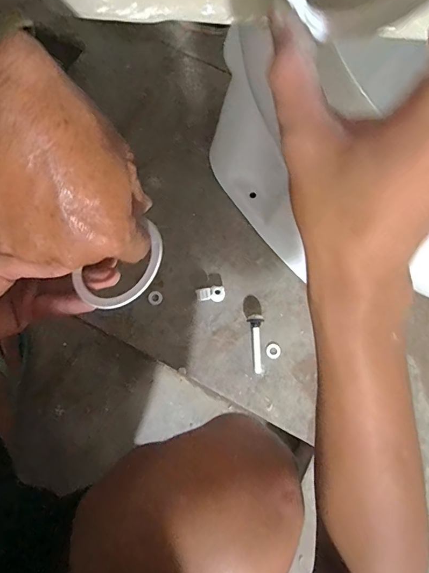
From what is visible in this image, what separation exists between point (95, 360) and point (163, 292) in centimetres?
17.5

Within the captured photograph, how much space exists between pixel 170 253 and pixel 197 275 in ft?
0.186

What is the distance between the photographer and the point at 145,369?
0.643 metres

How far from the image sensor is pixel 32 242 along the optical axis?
0.709 feet

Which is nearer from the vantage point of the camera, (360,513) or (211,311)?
(360,513)

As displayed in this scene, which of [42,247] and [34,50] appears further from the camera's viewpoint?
[42,247]

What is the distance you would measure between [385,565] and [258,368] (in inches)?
12.81

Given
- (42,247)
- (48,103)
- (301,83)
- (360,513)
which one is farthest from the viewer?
(360,513)

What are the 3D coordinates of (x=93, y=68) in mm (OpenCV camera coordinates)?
(-204, -368, 667)

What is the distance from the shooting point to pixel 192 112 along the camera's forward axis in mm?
682

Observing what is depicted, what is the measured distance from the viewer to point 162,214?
0.632 meters

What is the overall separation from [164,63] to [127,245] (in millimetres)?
591

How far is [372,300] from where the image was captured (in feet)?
0.642

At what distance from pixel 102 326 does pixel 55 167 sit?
0.409 meters

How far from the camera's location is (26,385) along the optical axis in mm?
626

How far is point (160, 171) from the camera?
0.645m

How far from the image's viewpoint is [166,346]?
0.577m

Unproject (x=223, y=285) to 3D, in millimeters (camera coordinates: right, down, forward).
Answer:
(14, -1, 599)

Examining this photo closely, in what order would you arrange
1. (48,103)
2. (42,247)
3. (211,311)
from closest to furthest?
(48,103), (42,247), (211,311)

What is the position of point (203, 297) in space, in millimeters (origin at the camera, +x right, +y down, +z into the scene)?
(-16, 16, 582)

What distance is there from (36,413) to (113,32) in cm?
65.3

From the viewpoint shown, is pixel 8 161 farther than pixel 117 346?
No

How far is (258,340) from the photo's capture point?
572mm
